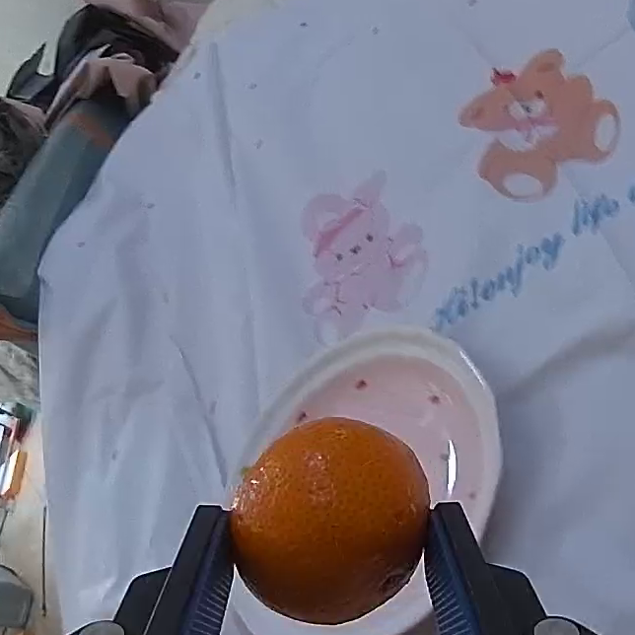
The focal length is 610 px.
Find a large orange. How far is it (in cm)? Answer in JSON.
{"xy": [333, 505], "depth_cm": 11.1}
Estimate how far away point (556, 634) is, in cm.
7.8
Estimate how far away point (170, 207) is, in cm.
69.2
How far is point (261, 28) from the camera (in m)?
0.773
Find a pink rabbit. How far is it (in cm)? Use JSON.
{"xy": [366, 264], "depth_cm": 44.5}
